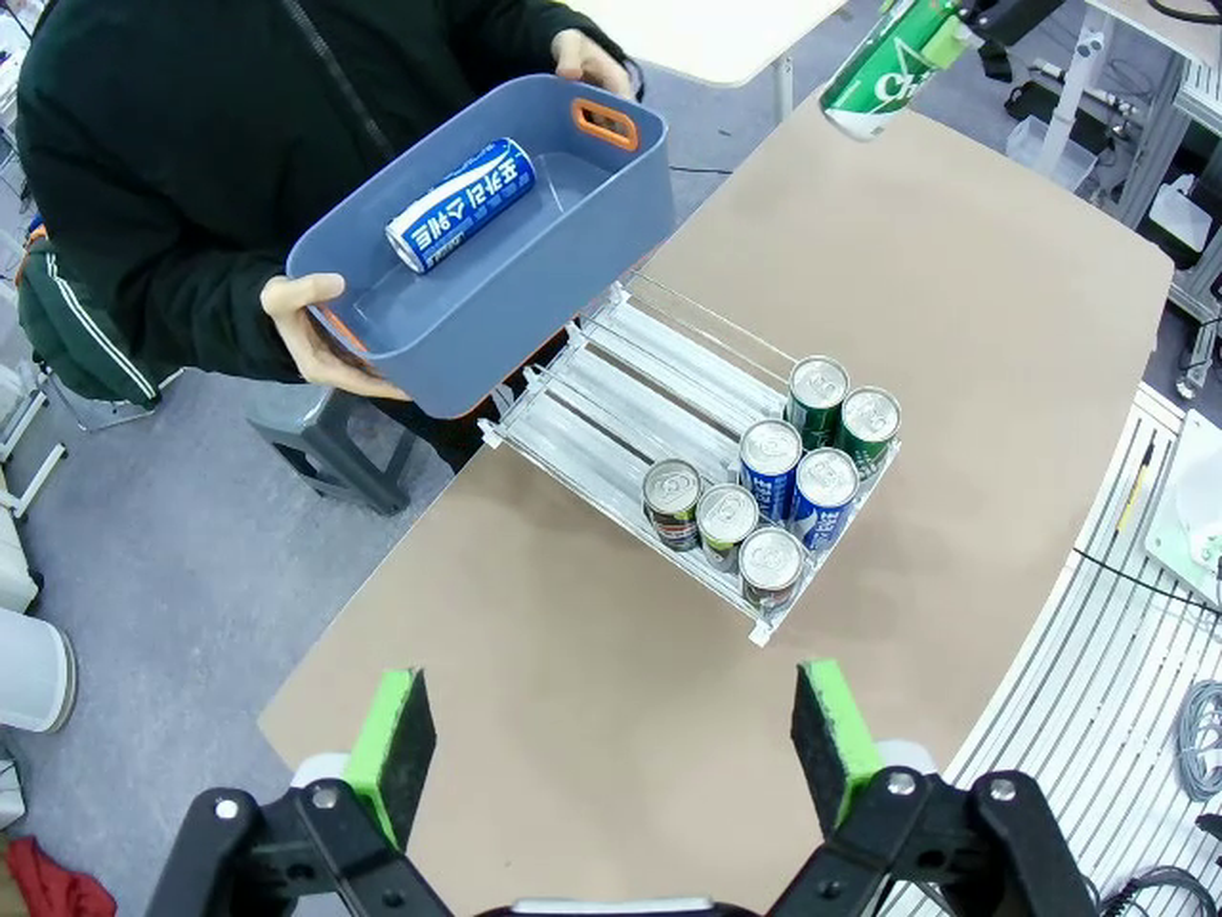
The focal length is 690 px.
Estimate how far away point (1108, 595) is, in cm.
69.2
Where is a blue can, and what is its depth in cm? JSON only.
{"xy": [770, 449], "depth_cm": 55.4}
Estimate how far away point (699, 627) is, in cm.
64.8
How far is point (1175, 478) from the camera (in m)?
0.71
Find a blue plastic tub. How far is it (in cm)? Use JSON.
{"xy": [520, 272], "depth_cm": 46.7}
